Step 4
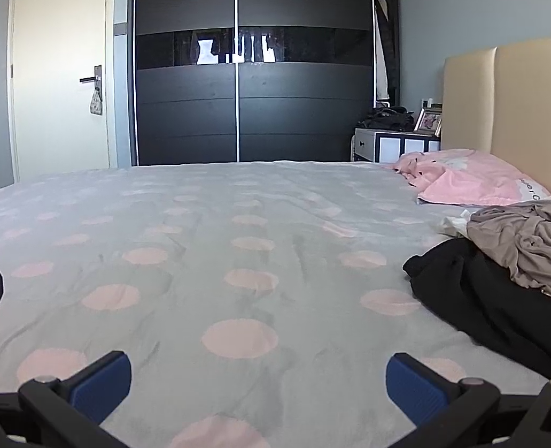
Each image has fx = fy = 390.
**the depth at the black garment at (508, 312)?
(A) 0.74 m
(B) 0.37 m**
(B)

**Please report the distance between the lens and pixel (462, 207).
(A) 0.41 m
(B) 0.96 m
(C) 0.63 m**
(B)

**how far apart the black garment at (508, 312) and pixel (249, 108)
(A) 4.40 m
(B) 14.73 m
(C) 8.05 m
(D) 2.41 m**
(D)

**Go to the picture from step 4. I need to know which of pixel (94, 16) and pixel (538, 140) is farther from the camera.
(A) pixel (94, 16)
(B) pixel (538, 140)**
(A)

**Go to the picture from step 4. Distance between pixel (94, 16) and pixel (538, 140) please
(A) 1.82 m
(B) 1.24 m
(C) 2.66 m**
(C)

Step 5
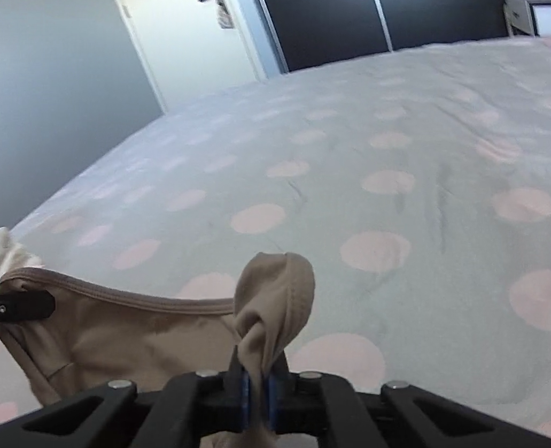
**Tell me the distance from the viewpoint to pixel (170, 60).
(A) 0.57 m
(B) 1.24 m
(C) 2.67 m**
(C)

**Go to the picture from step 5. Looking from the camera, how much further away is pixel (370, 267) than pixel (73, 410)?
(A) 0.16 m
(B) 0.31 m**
(B)

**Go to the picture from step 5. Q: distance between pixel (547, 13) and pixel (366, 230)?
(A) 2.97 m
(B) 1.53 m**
(B)

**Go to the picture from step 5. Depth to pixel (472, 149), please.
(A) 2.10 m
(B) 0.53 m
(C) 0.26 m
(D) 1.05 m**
(B)

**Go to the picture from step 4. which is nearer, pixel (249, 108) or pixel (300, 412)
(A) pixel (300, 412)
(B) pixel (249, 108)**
(A)

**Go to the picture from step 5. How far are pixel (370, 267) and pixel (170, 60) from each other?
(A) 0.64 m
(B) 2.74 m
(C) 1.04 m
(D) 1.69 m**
(B)

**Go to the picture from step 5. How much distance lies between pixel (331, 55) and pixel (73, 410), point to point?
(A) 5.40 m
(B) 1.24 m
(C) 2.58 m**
(C)

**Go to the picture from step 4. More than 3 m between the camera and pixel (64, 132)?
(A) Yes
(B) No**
(B)

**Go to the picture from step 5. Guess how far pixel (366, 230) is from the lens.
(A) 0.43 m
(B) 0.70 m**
(A)

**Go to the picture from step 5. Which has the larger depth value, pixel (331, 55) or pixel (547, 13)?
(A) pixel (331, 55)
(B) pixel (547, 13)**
(A)

